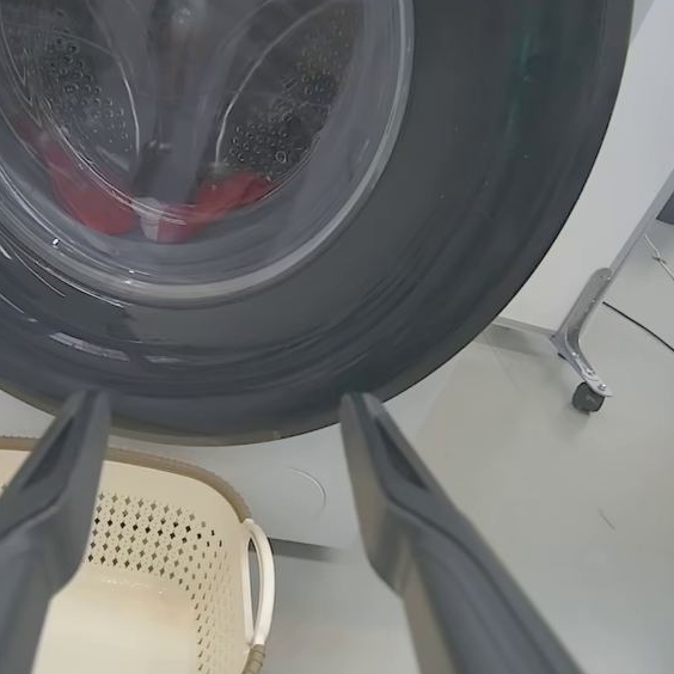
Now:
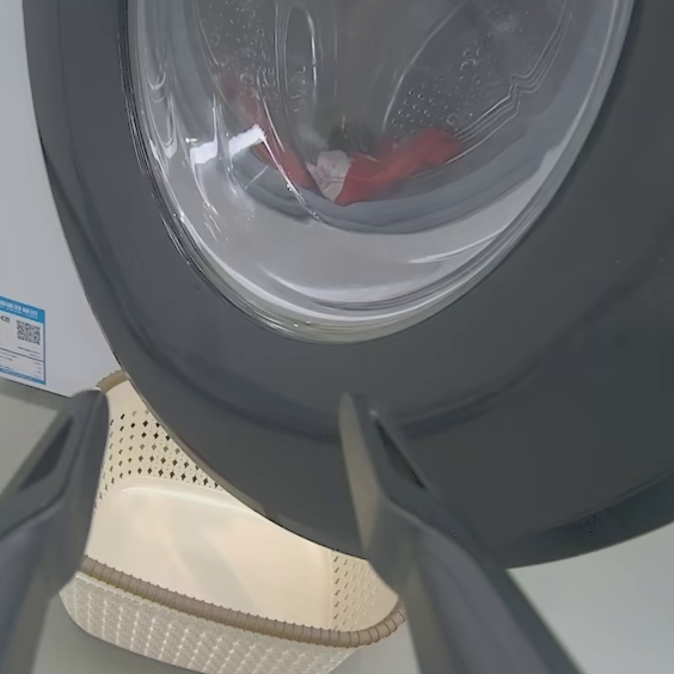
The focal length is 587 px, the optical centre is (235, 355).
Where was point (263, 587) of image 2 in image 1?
[121, 662]
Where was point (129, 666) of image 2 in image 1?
out of view
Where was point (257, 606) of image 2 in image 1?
out of view
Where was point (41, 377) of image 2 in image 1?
out of view
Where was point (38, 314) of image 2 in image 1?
out of view
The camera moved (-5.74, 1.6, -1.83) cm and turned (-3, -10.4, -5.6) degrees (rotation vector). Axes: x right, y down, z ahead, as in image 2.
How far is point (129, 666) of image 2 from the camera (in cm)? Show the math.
Match in image 1: out of view, so can't triangulate
Depth ≈ 48.3 cm
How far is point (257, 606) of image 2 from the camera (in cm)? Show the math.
Match in image 1: out of view, so can't triangulate
Depth ≈ 54.5 cm
